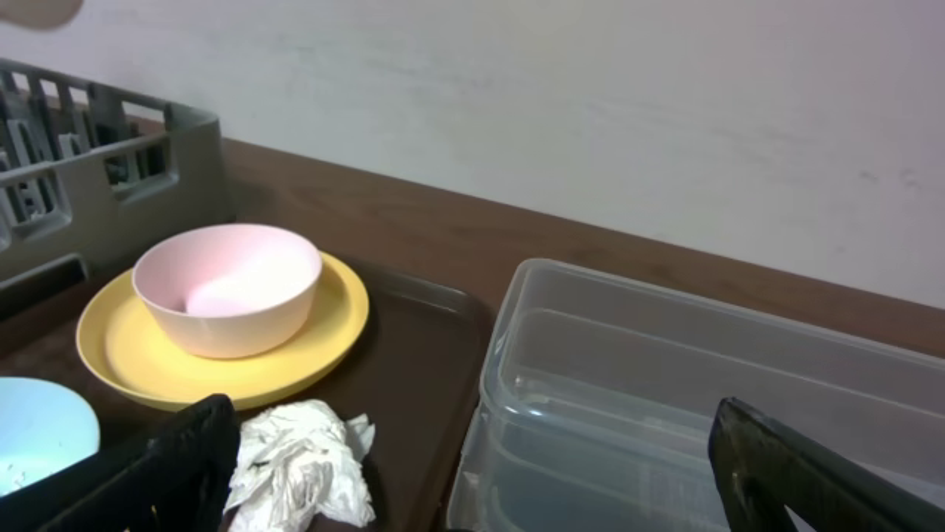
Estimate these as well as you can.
Compared to the napkin seen at <297, 481>, is the yellow plate seen at <166, 377> down or up on screen?
[1] up
[2] down
1
Tell me whether the napkin seen at <297, 481> has to head closer to the camera or farther from the camera to reach the pale cream bowl seen at <225, 280>.
[1] closer
[2] farther
2
Do you think the pale cream bowl seen at <225, 280> is too wide for the gripper fingers if they open to 0.06 metres?
[1] No
[2] Yes
2
To put the yellow plate seen at <166, 377> at the pale cream bowl seen at <225, 280>, which way in the frame must it move? Select up or down.
[1] down
[2] up
2
